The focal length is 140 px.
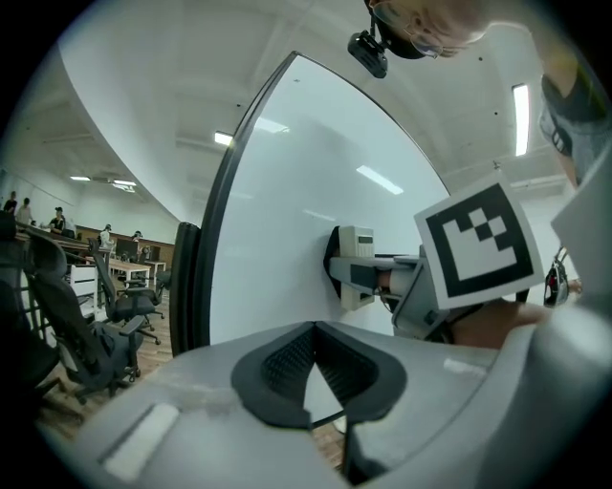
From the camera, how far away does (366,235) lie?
19.0cm

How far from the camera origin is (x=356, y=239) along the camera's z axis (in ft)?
0.599

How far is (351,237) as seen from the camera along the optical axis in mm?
186
